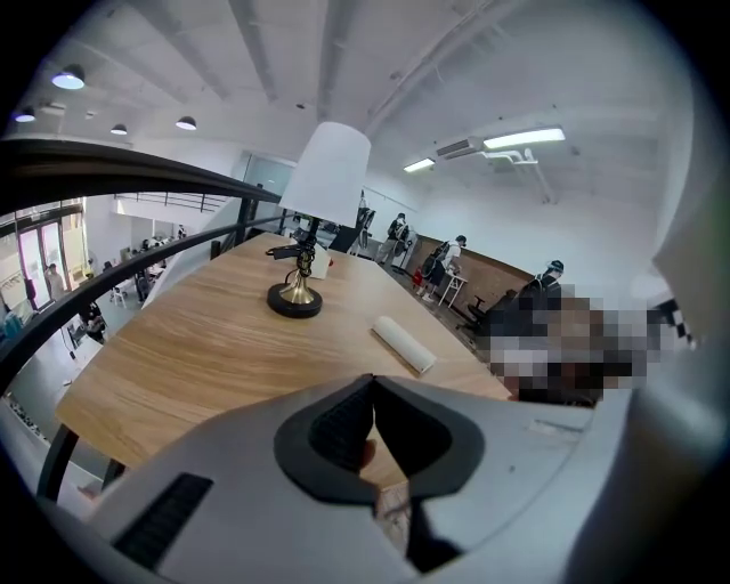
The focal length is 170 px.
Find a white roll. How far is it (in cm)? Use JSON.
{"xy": [403, 343], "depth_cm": 37.3}
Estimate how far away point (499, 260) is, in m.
2.91
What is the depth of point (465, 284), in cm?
354.4
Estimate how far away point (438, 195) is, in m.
4.63
